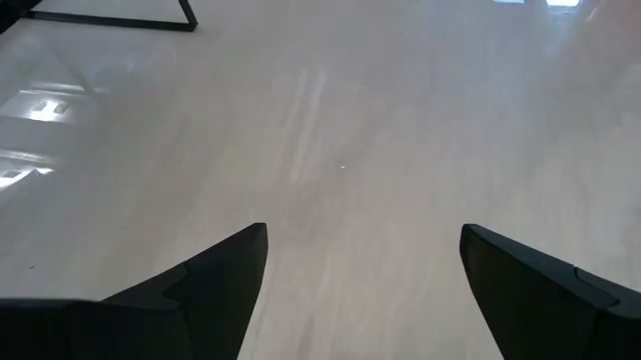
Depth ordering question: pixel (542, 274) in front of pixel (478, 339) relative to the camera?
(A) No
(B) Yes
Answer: (B)
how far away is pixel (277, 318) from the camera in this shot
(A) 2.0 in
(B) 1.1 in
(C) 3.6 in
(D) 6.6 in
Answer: (D)
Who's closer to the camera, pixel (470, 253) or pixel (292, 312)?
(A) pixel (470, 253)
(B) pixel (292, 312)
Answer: (A)
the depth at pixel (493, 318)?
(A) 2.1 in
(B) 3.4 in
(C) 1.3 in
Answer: (B)
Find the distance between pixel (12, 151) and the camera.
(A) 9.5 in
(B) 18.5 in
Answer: (A)
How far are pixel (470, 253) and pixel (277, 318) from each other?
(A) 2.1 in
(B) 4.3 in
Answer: (B)
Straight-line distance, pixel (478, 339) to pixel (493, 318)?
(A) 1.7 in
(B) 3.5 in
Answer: (B)
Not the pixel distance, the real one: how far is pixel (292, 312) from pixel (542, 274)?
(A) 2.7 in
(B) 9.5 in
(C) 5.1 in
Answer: (C)
